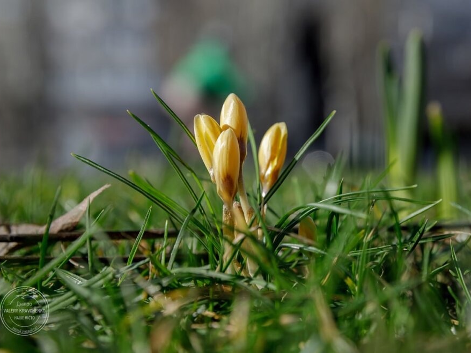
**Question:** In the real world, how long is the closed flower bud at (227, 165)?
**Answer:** 3.2 centimetres

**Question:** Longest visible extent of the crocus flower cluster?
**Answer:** 7.5 centimetres

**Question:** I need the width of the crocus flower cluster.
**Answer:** 3.4 centimetres

